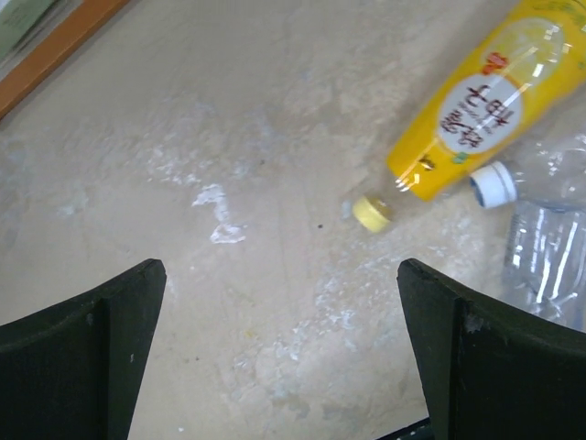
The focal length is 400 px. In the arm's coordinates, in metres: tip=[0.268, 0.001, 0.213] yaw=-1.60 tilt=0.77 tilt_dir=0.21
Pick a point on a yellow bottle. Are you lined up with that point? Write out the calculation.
Yellow bottle: at (558, 37)
Going straight down, the gripper lands at: (335, 208)
Offset right in the picture ≈ 0.139 m
Offset up in the picture ≈ 0.113 m
Picture right, in the arm's axes = (cos(yaw), sin(yaw)) = (cos(-1.60), sin(-1.60)) = (-0.029, -1.000)
Picture up, in the arm's axes = (-sin(yaw), cos(yaw)) = (1.000, -0.029)
Move = offset right · picture right + offset up · picture up = 0.139 · (-0.029, -1.000) + 0.113 · (1.000, -0.029) = (0.109, -0.142) m
Target = tip + move = (0.268, 0.001) + (0.109, -0.142) = (0.377, -0.141) m
Distance to move = √(0.109² + (-0.142)²) = 0.179 m
Lined up (within 0.02 m)? 0.179 ≥ 0.02, so no
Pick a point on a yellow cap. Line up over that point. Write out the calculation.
Yellow cap: at (370, 210)
Going straight down, the gripper lands at: (335, 208)
Offset right in the picture ≈ 0.031 m
Offset up in the picture ≈ 0.004 m
Picture right, in the arm's axes = (cos(yaw), sin(yaw)) = (cos(-1.60), sin(-1.60)) = (-0.029, -1.000)
Picture up, in the arm's axes = (-sin(yaw), cos(yaw)) = (1.000, -0.029)
Move = offset right · picture right + offset up · picture up = 0.031 · (-0.029, -1.000) + 0.004 · (1.000, -0.029) = (0.003, -0.031) m
Target = tip + move = (0.268, 0.001) + (0.003, -0.031) = (0.271, -0.030) m
Distance to move = √(0.003² + (-0.031)²) = 0.031 m
Lined up before moving (within 0.02 m)? 0.031 ≥ 0.02, so no
